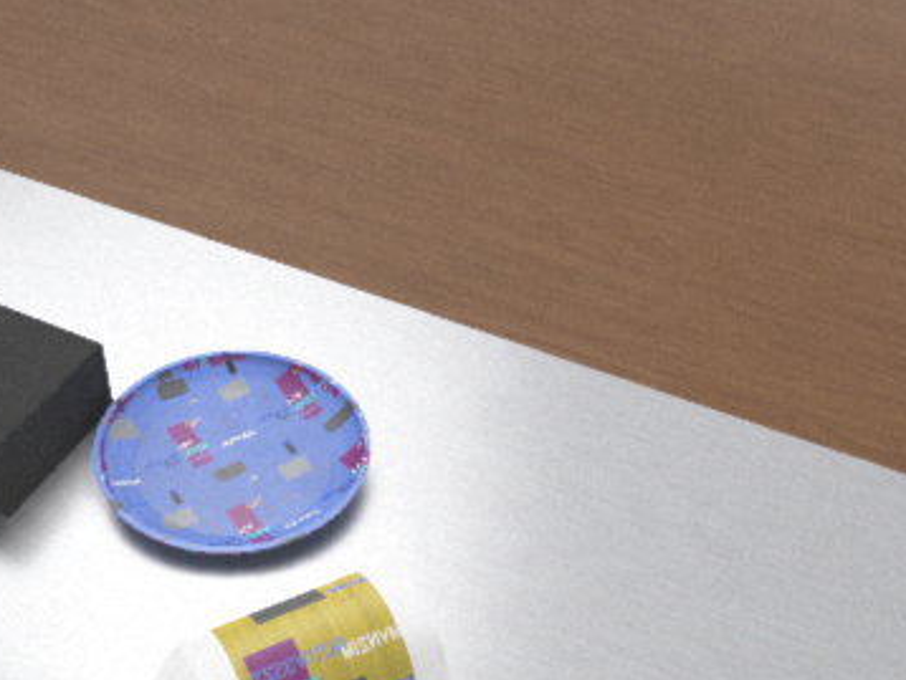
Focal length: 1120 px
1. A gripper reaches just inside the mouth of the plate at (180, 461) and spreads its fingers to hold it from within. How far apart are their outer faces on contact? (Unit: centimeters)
14
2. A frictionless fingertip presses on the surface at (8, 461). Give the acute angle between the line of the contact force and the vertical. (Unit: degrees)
90
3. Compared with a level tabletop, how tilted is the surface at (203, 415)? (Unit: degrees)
0
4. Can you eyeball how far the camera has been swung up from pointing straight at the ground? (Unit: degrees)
48
